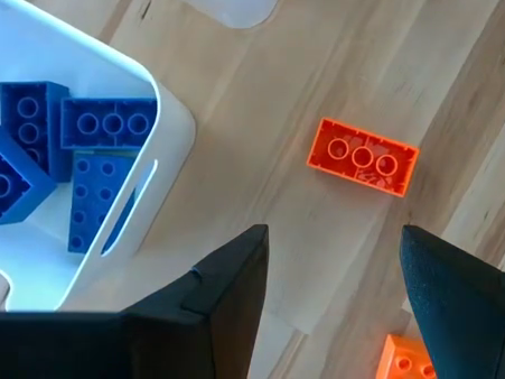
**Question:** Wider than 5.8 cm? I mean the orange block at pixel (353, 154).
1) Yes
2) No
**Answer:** 2)

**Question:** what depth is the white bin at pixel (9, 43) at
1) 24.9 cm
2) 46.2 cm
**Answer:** 1)

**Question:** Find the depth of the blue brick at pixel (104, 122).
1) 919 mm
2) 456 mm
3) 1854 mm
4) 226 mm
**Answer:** 4)

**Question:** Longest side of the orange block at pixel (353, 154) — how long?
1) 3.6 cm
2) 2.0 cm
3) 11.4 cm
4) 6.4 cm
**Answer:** 4)

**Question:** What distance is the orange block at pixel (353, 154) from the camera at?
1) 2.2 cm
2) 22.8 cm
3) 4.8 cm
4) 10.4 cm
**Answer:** 2)

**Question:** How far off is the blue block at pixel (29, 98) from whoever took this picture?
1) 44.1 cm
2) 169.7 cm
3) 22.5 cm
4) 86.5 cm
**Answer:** 3)

